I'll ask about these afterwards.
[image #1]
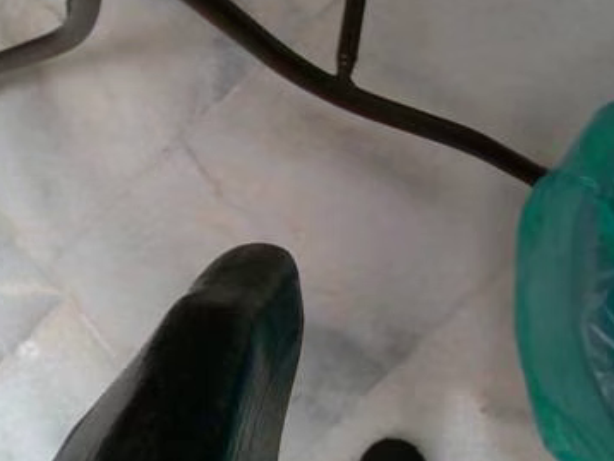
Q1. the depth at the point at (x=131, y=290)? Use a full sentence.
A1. The distance from the camera to the point at (x=131, y=290) is 696mm.

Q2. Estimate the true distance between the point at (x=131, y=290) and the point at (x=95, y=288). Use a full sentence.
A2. Going straight from the point at (x=131, y=290) to the point at (x=95, y=288) covers 37mm.

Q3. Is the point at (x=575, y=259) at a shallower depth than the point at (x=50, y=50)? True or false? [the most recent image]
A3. True.

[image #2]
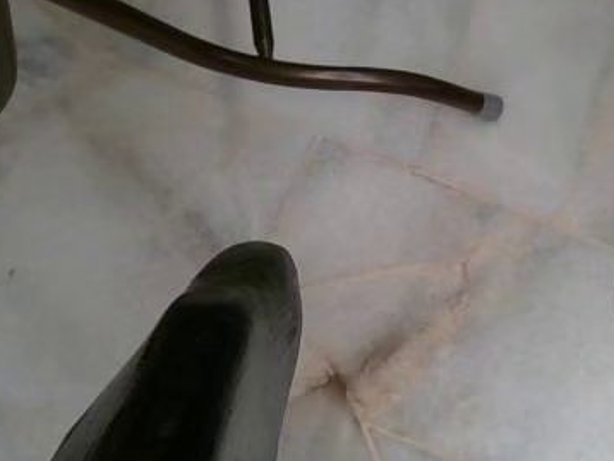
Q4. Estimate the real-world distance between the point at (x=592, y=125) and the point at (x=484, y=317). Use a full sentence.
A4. The vector from the point at (x=592, y=125) to the point at (x=484, y=317) has a length of 221mm.

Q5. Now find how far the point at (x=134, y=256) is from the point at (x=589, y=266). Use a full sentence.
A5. The segment joining the point at (x=589, y=266) and the point at (x=134, y=256) has a length of 460mm.

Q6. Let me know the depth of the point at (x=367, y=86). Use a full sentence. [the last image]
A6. Relative to the camera, the point at (x=367, y=86) sits at a depth of 609mm.

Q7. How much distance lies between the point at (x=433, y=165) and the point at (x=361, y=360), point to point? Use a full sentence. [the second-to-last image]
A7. The Euclidean distance from the point at (x=433, y=165) to the point at (x=361, y=360) measures 203mm.

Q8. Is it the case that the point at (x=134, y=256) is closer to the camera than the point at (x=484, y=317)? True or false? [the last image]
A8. False.

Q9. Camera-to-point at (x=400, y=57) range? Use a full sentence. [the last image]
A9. The distance from the camera to the point at (x=400, y=57) is 725mm.

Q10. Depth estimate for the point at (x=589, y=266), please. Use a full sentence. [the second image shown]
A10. The depth of the point at (x=589, y=266) is 632mm.

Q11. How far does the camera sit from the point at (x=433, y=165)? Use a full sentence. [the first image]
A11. The depth of the point at (x=433, y=165) is 677mm.

